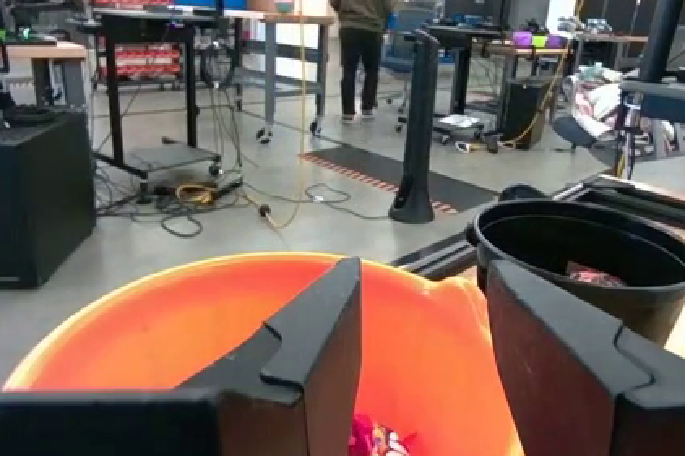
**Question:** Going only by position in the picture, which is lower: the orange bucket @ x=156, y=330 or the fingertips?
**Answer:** The orange bucket @ x=156, y=330 is lower in the picture.

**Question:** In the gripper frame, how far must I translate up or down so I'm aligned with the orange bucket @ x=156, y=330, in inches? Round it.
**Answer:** The up/down offset of the orange bucket @ x=156, y=330 from the tool axis, in gripper coordinates, is 3 inches down.

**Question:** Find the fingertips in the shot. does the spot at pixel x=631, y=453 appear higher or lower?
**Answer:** The spot at pixel x=631, y=453 is lower in the shot.

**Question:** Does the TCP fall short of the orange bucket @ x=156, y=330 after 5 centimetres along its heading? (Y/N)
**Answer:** Y

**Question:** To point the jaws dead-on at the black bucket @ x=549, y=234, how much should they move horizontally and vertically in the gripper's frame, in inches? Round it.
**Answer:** To center the black bucket @ x=549, y=234 on the tool axis, the gripper moves 5 inches to the right and 5 inches down.

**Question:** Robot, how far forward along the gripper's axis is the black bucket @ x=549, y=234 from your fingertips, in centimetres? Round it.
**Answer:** It's 28 centimetres.

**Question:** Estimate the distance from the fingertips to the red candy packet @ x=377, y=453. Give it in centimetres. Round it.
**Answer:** The fingertips are 13 centimetres from the red candy packet @ x=377, y=453.

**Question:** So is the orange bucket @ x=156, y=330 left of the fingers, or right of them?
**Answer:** Going by the photo, left.

